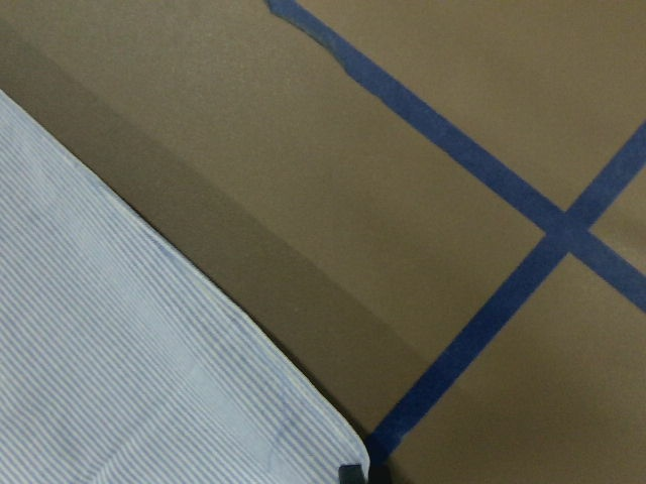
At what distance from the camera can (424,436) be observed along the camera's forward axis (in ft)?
0.559

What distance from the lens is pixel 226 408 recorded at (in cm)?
17.5

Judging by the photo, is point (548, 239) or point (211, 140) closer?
point (548, 239)

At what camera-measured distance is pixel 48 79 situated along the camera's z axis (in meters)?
0.203

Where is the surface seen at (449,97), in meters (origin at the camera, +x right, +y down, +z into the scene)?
(0.048, -0.055, 0.178)

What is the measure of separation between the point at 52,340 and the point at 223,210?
8.8 cm

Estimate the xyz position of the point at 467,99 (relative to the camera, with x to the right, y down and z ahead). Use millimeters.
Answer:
(54, -54, 177)

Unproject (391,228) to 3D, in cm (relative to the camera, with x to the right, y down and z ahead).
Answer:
(2.5, -0.5, 17.8)

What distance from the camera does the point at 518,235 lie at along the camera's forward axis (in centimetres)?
17.1

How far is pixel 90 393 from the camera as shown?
0.185 m

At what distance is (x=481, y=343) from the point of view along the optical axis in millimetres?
170

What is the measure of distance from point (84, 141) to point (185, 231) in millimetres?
60

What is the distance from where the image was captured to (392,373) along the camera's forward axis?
174 millimetres

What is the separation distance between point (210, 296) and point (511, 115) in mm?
134

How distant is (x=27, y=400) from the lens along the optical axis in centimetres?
18.7

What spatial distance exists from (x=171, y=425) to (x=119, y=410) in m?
0.022

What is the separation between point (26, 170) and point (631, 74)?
242mm

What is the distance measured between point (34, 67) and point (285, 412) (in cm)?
18.3

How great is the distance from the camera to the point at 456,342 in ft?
0.561

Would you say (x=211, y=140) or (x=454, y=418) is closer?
(x=454, y=418)
